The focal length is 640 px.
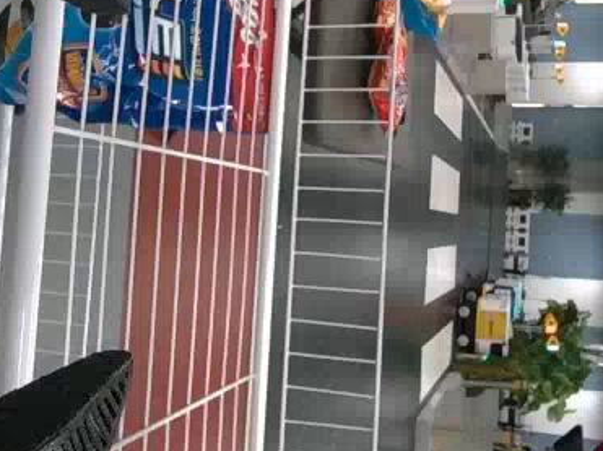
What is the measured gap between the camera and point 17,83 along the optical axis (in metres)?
0.470

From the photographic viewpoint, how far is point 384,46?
131.9 cm

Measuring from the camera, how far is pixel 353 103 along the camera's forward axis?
1.258 meters

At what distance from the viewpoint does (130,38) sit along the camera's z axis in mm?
461

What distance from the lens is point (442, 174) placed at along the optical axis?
654.6cm

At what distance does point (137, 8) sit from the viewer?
45.5 centimetres

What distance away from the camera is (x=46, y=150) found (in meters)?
0.307

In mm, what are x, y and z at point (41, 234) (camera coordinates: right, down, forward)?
(-123, 4, 326)

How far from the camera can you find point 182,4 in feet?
1.554

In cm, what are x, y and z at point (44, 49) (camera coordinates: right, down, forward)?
(-11.2, -7.8, 29.2)

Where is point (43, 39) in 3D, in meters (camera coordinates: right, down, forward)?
(-0.112, -0.082, 0.291)

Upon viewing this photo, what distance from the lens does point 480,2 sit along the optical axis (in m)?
2.405
